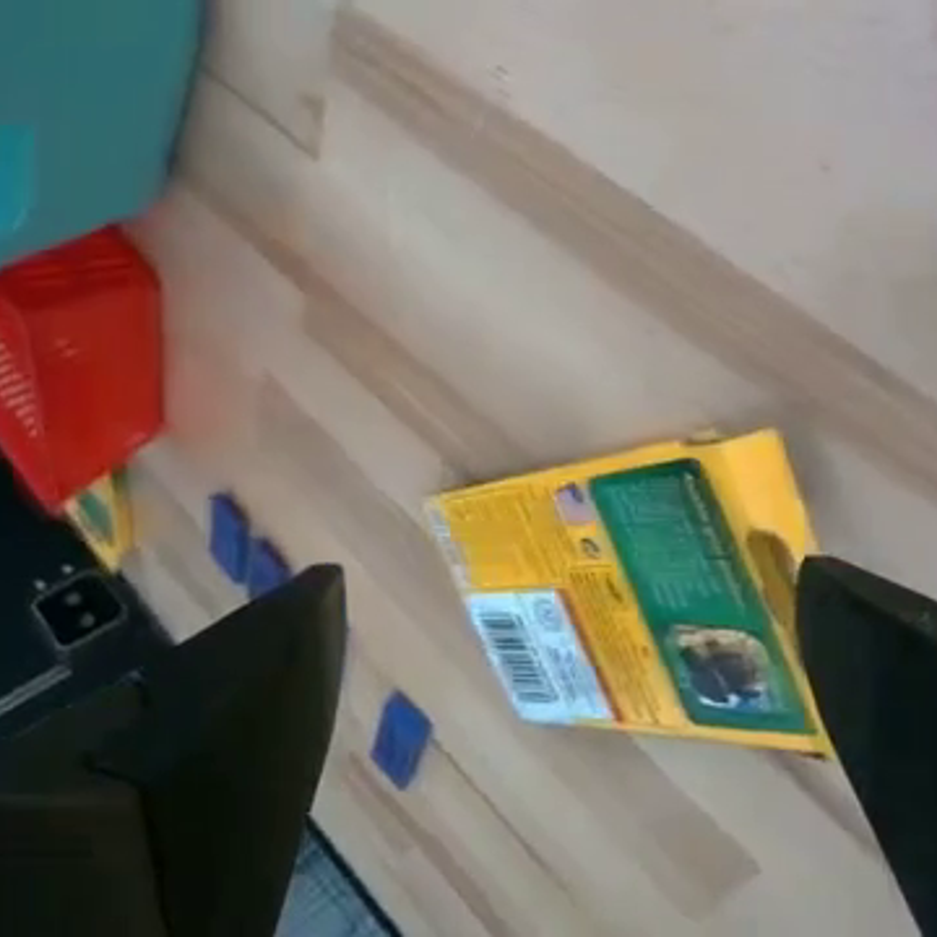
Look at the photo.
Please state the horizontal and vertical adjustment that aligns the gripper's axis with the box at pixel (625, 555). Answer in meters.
0.015 meters to the right, 0.027 meters down

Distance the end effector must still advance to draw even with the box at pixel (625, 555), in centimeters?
7.0 centimeters

